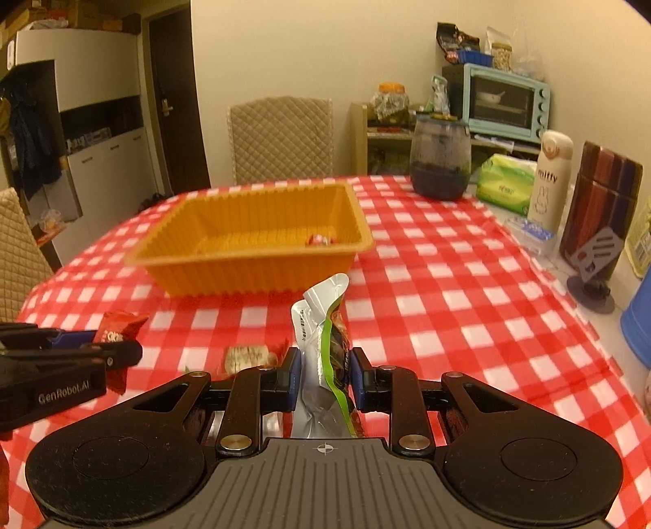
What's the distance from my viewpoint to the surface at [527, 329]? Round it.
0.27 m
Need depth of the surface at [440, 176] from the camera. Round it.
0.52 m
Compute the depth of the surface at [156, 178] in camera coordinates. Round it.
2.74 m
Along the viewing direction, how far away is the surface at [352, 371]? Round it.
0.11 m
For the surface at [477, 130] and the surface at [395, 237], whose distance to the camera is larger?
The surface at [477, 130]
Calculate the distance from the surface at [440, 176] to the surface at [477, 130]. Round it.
0.76 m
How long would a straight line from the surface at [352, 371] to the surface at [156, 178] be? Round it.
3.39 m
